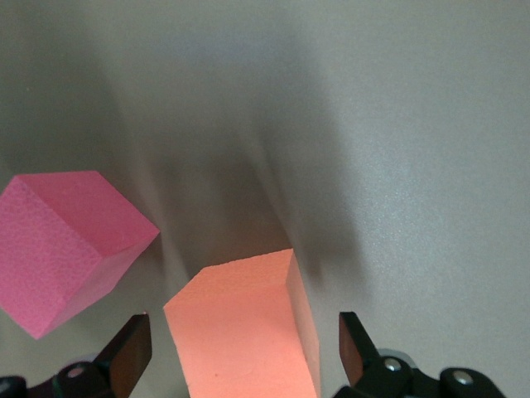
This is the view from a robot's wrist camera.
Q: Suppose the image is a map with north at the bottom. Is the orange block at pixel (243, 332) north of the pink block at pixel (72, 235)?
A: yes
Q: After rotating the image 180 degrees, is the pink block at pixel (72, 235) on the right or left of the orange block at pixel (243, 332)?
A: right
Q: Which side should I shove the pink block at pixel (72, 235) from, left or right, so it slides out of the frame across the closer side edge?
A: right
